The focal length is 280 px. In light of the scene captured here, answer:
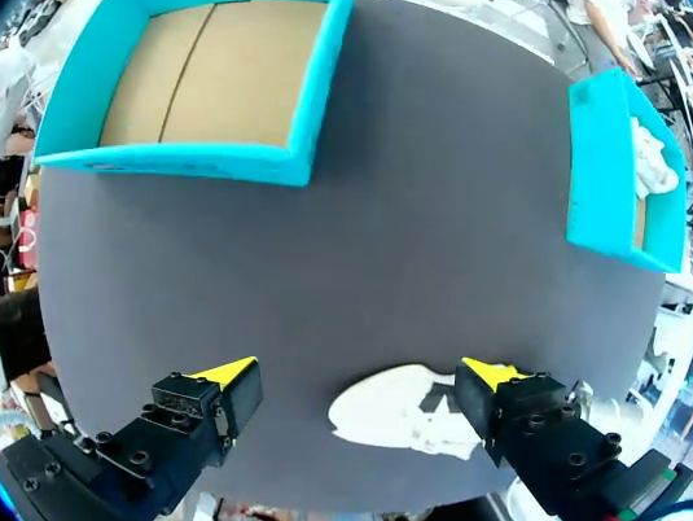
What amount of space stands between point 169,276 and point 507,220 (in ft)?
1.54

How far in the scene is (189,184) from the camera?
0.30 meters

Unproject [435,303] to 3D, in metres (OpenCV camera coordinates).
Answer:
(0.117, 0.057, 0.344)

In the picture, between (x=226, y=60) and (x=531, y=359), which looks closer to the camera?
(x=226, y=60)

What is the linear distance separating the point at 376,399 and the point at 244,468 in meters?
0.32

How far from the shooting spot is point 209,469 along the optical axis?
1.214 ft

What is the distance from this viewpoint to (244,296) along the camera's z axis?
0.33m

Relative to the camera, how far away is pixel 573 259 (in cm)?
35.3

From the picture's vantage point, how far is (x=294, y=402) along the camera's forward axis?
1.159ft

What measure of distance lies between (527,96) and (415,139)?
0.749 feet

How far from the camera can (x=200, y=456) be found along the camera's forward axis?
0.170ft

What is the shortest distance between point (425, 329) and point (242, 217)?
27.5cm

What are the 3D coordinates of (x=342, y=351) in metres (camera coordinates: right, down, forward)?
(-0.006, 0.119, 0.345)

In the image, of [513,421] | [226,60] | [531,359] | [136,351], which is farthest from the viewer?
[531,359]

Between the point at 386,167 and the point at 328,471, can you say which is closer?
the point at 386,167

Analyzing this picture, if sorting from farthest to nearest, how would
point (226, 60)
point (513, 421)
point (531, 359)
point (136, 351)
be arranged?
point (531, 359)
point (136, 351)
point (226, 60)
point (513, 421)

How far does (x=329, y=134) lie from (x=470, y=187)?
0.630 ft

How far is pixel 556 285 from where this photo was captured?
0.36m

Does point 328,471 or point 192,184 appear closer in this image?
point 192,184

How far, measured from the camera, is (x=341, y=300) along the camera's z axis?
0.33m

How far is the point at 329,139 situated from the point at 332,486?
0.58 meters

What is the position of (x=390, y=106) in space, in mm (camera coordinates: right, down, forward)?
(53, -191, 301)

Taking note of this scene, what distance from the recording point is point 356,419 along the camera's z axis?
30.1cm
